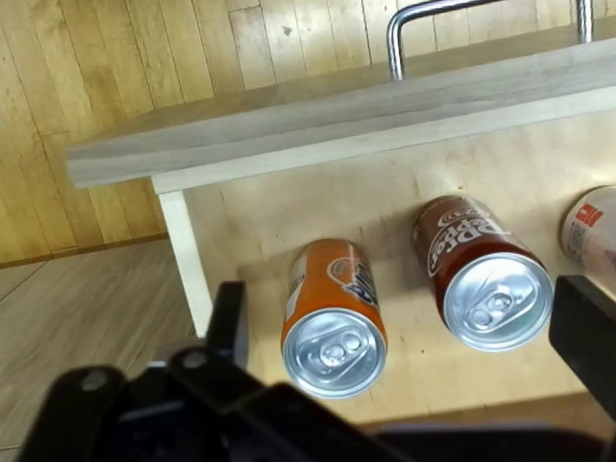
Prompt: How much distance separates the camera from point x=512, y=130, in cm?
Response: About 36.1 cm

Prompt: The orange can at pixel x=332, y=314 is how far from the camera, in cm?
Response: About 28.7 cm

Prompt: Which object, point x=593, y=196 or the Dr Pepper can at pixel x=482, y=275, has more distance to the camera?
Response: Point x=593, y=196

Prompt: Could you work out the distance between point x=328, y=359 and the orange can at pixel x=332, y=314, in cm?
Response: About 2.4 cm

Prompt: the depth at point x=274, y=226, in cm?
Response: About 38.5 cm

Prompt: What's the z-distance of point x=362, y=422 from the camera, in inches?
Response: About 16.8 in

